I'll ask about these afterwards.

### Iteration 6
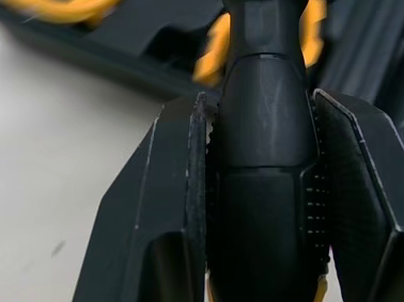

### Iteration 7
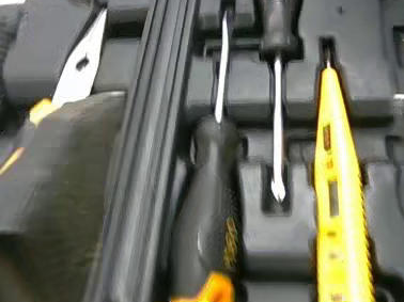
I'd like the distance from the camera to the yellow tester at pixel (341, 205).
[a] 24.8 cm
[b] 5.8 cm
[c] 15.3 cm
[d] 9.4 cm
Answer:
c
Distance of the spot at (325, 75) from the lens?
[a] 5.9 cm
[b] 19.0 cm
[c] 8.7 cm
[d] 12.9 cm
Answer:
b
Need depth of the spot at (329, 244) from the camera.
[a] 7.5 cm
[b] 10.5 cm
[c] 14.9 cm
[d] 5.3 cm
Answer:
c
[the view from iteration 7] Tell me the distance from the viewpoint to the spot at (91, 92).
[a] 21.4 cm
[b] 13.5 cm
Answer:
a
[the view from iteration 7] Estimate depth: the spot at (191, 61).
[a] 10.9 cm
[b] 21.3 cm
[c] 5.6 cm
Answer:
b
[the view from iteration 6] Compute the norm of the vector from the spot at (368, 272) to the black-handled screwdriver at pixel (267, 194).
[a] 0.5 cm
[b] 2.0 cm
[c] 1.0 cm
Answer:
b
